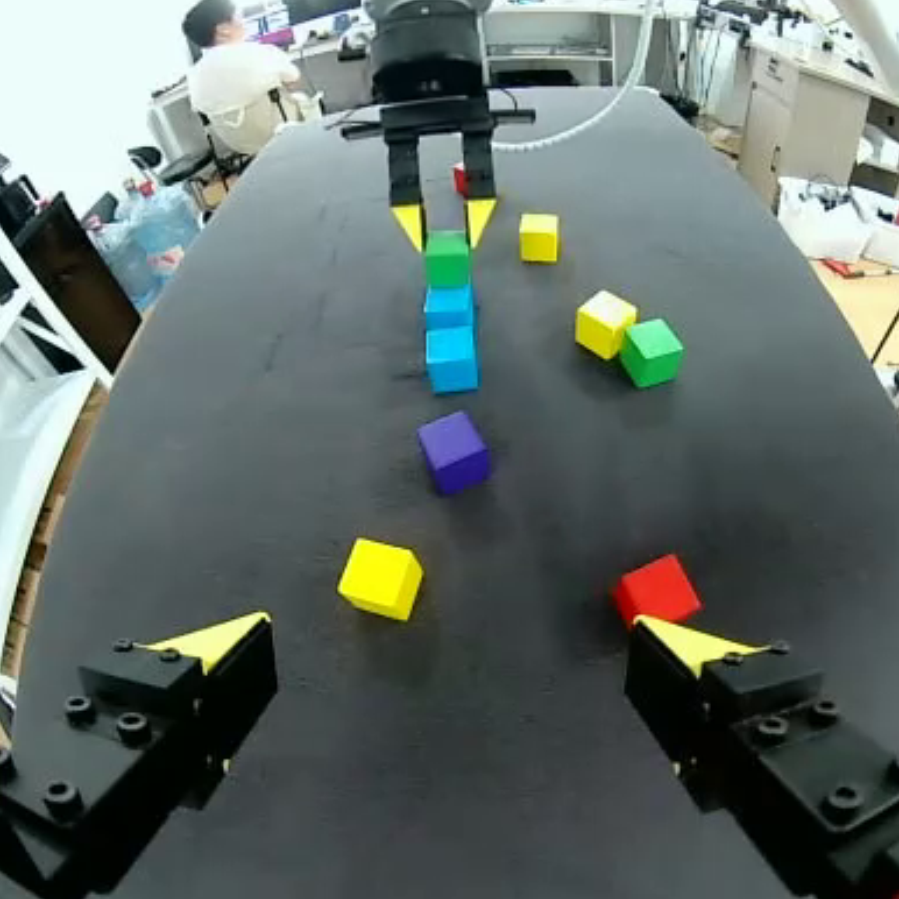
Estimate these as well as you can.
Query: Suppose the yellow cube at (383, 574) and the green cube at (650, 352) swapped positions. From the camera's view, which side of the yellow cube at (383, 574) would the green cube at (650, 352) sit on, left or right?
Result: Left.
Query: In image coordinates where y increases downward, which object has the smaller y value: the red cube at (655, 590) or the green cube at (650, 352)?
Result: The green cube.
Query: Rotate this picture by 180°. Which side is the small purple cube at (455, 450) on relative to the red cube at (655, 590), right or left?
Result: Right.
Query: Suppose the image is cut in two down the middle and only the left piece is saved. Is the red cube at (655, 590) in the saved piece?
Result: No.
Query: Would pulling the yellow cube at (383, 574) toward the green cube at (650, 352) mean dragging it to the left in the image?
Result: No.
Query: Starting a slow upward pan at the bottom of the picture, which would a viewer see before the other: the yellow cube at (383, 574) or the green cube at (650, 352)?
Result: The yellow cube.
